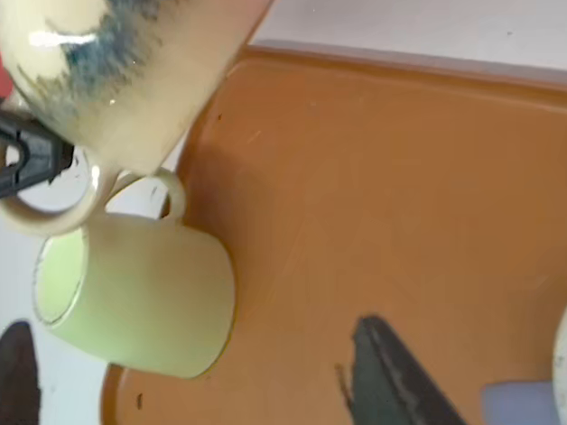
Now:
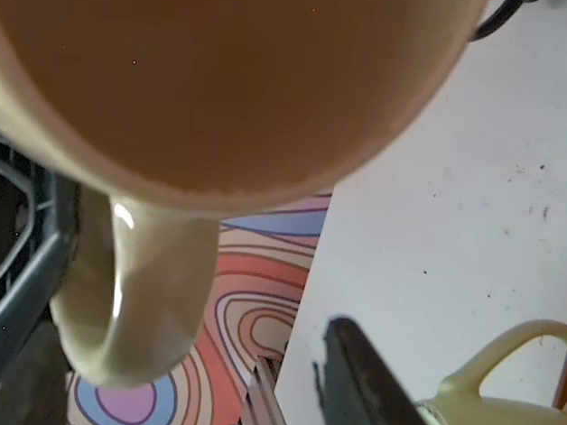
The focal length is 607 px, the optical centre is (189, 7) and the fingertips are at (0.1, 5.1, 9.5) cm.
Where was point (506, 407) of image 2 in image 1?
[125, 218]
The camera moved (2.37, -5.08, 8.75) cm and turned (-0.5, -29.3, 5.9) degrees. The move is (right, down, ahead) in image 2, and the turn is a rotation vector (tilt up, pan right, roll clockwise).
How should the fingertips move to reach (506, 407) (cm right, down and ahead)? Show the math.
Same point in image 1: (125, 218)
Lens distortion: small
With the camera's turn undone = (125, 218) rotated by (0.5, 29.3, -5.9) degrees = (474, 220)
Disparity in y = 220 − 407 = -187 px
Pixels from centre = 220 − 7 = 213 px
Depth = (focal length × move down − pixels from centre × move ahead) ÷ disparity = (607 × (-5.08) − 213 × 8.75) ÷ (-187) = (-3083.56 − 1863.75) ÷ (-187) = -4947.31 ÷ (-187) = 26.5 cm
Right of the camera ≈ 13.9 cm
Down from the camera ≈ 16.4 cm
From the fingertips = (right, down, depth) − fingertips = (13.9, 16.4, 26.5) − (0.1, 5.1, 9.5) = (13.8, 11.3, 17.0) cm
If I closed now, would that point be between the fingertips? no
